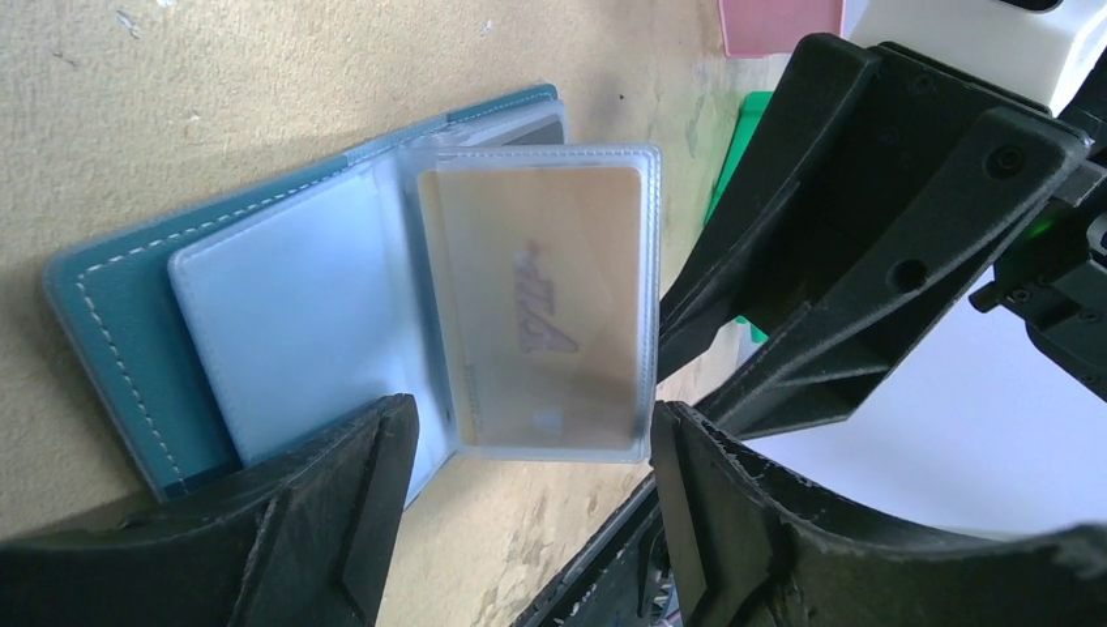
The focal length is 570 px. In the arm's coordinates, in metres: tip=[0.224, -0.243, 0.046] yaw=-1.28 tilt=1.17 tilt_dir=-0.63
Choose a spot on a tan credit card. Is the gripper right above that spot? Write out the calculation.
Tan credit card: pixel (531, 227)
Going straight down, the gripper lands at: (497, 401)
Gap right in the picture: about -0.003 m
Gap up in the picture: about 0.048 m
Picture right, in the arm's axes = (cos(yaw), sin(yaw)) = (cos(-1.28), sin(-1.28)) = (0.287, -0.958)
Picture up, in the arm's axes = (-sin(yaw), cos(yaw)) = (0.958, 0.287)
Move = gap right * picture right + gap up * picture up = -0.003 * (0.287, -0.958) + 0.048 * (0.958, 0.287) = (0.045, 0.017) m
Goal = tip + move = (0.224, -0.243) + (0.045, 0.017) = (0.269, -0.226) m
Distance to move = sqrt(0.045^2 + 0.017^2) = 0.048 m
Lined up (within 0.02 m)? 0.048 >= 0.02, so no
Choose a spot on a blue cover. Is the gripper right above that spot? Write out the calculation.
Blue cover: pixel (109, 290)
Going straight down, the gripper lands at: (497, 401)
Gap right in the picture: about -0.077 m
Gap up in the picture: about 0.043 m
Picture right, in the arm's axes = (cos(yaw), sin(yaw)) = (cos(-1.28), sin(-1.28)) = (0.287, -0.958)
Picture up, in the arm's axes = (-sin(yaw), cos(yaw)) = (0.958, 0.287)
Move = gap right * picture right + gap up * picture up = -0.077 * (0.287, -0.958) + 0.043 * (0.958, 0.287) = (0.019, 0.086) m
Goal = tip + move = (0.224, -0.243) + (0.019, 0.086) = (0.243, -0.157) m
Distance to move = sqrt(0.019^2 + 0.086^2) = 0.088 m
Lined up (within 0.02 m)? 0.088 >= 0.02, so no
